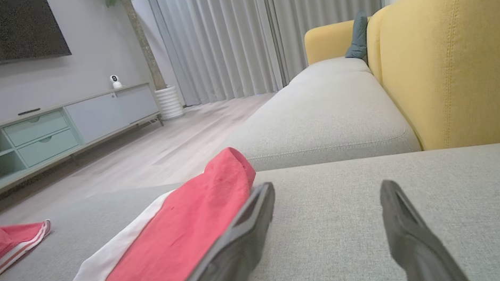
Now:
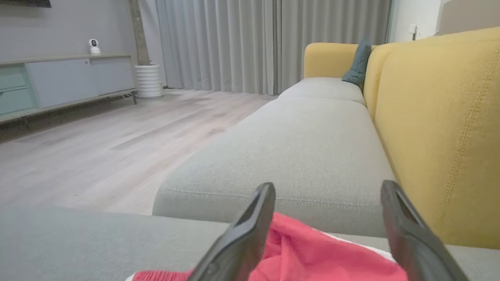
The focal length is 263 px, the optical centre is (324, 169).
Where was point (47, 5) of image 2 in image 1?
[68, 52]
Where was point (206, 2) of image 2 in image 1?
[203, 17]
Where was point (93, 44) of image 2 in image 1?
[114, 79]
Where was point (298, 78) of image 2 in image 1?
[303, 67]
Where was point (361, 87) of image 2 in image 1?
[365, 59]
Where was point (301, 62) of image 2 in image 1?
[303, 52]
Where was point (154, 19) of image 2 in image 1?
[161, 45]
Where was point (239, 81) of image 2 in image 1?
[249, 85]
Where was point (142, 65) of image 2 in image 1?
[160, 90]
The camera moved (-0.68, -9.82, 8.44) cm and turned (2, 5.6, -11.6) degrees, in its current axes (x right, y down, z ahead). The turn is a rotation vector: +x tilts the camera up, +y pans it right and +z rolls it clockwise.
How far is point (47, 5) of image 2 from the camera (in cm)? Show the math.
Same point in image 1: (68, 52)
Lens distortion: too large to triangulate
Depth by eye ≈ 197.9 cm
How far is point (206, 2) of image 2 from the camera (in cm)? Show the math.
Same point in image 1: (203, 17)
Lens distortion: small
Corrected for the turn = (203, 17) rotated by (-2, -5.6, 11.6) degrees = (207, -2)
Parallax in y = -2 - 2 = -4 px, too small to triangulate
Depth by eye ≈ 327.1 cm
